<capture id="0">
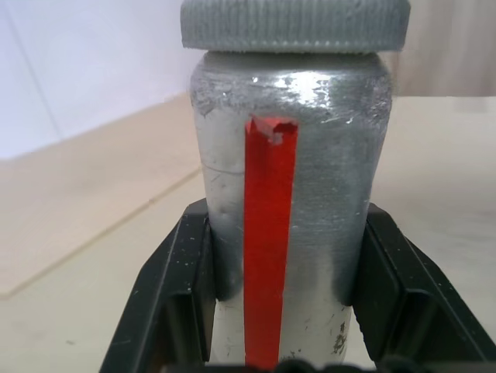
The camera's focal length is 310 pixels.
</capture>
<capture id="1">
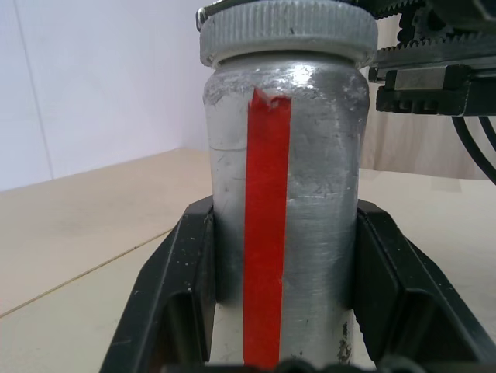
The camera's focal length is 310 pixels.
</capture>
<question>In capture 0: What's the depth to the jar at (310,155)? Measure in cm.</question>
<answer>5.9cm.</answer>
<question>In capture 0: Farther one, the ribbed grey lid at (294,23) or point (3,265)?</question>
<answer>Point (3,265).</answer>
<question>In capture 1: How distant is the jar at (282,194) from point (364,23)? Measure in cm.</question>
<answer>4.0cm.</answer>
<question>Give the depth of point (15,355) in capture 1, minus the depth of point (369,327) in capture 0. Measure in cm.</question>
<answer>13.0cm.</answer>
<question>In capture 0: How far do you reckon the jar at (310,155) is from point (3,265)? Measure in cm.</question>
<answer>31.0cm.</answer>
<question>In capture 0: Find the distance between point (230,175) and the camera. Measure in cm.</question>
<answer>6.4cm.</answer>
